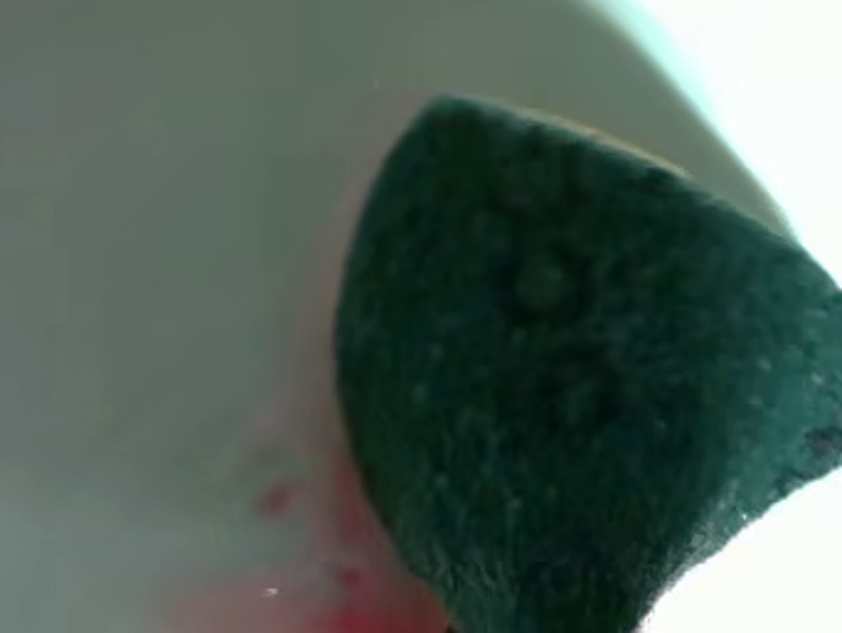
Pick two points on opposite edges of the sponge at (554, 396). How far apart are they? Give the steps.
Real span ≈ 5.1 cm
Opposite edges: (399, 554), (737, 212)
Span in pixels = √((737 − 399)² + (554 − 212)²) = 481 px
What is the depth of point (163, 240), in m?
0.09
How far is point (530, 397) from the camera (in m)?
0.08
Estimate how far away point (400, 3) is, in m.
0.09
